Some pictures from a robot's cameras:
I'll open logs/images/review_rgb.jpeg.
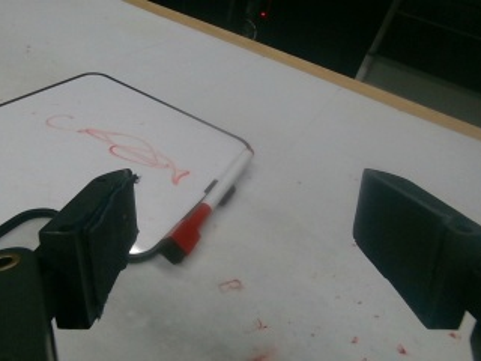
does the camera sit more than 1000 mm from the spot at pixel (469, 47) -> Yes.
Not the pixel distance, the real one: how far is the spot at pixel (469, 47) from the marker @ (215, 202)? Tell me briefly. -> Just about 1571 mm.
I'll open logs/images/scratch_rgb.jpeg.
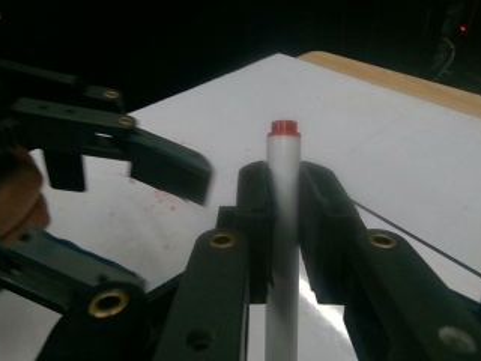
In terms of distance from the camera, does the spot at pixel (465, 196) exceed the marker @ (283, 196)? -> Yes.
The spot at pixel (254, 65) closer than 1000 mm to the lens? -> Yes.
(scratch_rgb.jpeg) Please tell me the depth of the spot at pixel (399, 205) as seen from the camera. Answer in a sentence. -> The spot at pixel (399, 205) sits about 278 mm away.
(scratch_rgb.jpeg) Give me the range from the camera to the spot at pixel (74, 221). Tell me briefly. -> Depth: 311 mm.
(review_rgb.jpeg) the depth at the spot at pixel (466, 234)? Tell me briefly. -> 69 mm, roughly.
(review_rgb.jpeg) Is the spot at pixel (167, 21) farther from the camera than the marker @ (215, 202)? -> Yes.
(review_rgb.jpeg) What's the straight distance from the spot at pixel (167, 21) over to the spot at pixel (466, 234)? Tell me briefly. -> About 541 mm apart.
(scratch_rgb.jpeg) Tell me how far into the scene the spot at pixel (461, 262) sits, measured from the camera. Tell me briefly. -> About 229 mm.
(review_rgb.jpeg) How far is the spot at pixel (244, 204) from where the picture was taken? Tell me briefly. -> Around 250 mm.
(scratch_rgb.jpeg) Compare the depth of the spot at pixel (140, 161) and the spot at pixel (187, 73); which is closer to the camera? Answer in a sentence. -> The spot at pixel (140, 161) is nearer.
